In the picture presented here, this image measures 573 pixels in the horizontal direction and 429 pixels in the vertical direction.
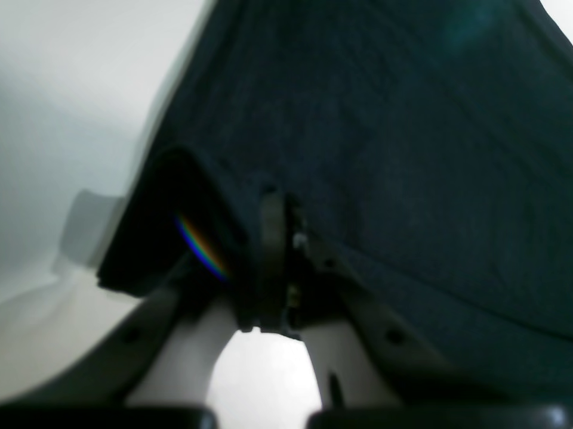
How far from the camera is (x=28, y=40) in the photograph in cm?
13.8

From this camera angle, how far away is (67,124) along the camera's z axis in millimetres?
143

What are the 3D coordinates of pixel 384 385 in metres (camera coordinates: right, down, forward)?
(0.016, 0.029, 0.055)

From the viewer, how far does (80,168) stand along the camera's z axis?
0.477ft

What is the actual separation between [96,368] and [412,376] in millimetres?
54

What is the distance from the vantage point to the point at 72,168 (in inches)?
5.66

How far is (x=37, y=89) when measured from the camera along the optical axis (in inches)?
5.46

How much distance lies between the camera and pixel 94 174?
0.485ft

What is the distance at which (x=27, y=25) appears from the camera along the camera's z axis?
13.8cm

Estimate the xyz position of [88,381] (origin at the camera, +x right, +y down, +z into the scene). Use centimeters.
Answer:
(-3.3, 2.8, 5.1)

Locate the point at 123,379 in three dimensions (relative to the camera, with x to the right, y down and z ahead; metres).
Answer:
(-0.027, 0.027, 0.051)

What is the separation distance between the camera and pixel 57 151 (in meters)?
0.141

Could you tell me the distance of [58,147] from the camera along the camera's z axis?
14.1 centimetres
